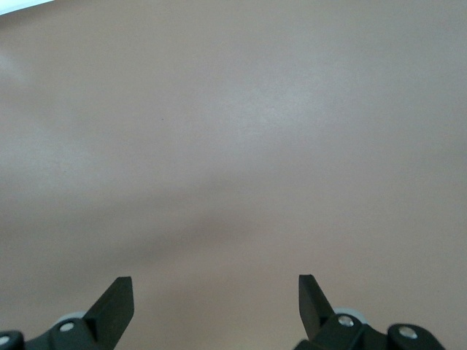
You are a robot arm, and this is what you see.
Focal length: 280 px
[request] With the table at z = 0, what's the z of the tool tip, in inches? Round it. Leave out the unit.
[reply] 18
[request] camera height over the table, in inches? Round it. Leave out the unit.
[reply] 24
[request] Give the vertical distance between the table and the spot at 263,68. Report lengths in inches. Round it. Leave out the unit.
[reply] 0
